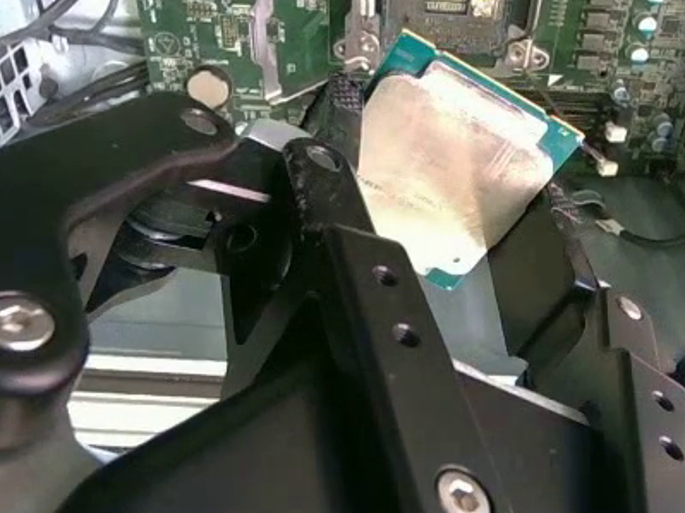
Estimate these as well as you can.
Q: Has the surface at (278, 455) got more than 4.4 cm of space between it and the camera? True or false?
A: true
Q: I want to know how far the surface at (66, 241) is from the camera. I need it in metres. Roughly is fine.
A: Depth: 0.08 m.
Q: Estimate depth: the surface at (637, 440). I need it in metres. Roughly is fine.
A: Roughly 0.08 m.
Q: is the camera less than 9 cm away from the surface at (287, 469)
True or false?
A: true
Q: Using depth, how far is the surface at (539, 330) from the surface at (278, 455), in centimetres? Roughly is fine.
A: It's about 7 cm.
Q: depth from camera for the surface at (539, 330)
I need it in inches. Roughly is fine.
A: About 5 in from the camera.
